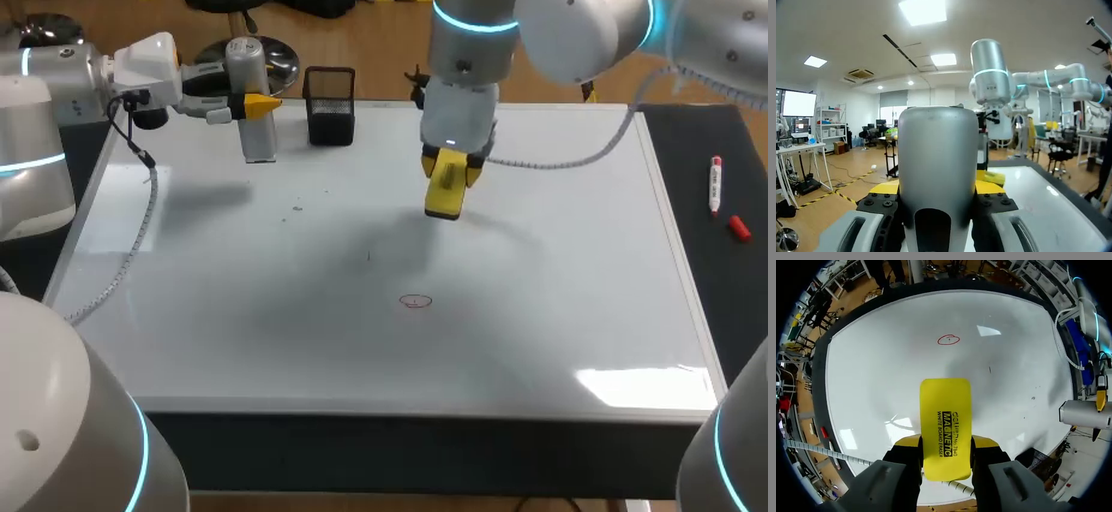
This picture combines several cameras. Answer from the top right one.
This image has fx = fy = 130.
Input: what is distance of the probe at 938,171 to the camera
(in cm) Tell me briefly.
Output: The z-distance from the camera to the probe at 938,171 is 6.7 cm.
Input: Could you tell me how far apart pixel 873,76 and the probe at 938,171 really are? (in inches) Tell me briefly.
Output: The actual distance between pixel 873,76 and the probe at 938,171 is close to 188.2 in.
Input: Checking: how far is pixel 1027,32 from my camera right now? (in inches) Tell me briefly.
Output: The range from the camera to pixel 1027,32 is 63.8 in.
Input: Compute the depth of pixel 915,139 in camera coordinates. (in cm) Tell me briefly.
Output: The distance between the lens and pixel 915,139 is 6.9 cm.
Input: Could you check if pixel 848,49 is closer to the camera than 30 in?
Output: no
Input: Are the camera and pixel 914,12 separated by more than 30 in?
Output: yes
